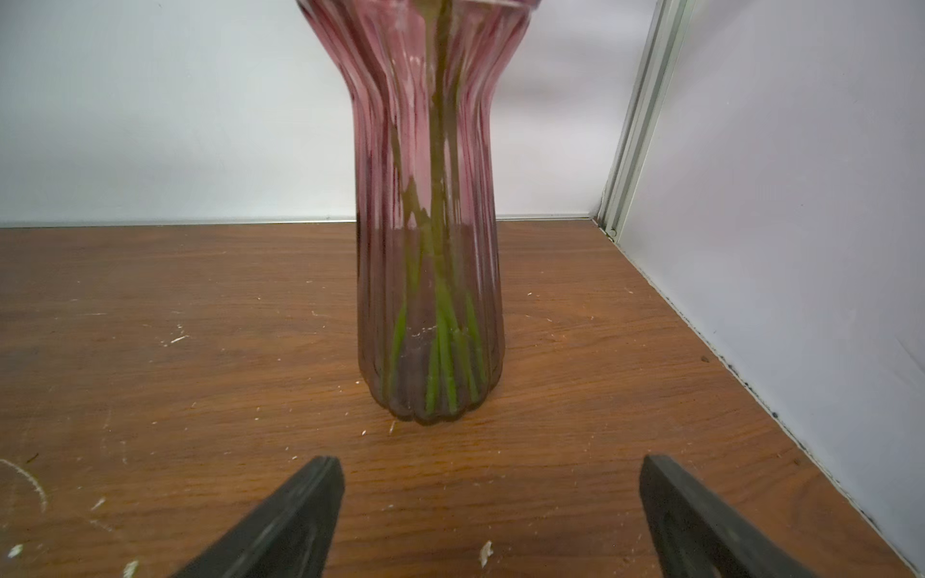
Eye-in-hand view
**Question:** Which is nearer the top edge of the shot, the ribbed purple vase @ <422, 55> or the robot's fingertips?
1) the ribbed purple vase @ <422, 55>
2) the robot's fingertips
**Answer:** 1

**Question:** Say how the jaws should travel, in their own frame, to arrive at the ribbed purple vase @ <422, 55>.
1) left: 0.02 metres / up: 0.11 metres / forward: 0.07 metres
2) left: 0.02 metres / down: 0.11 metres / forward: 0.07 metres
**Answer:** 1

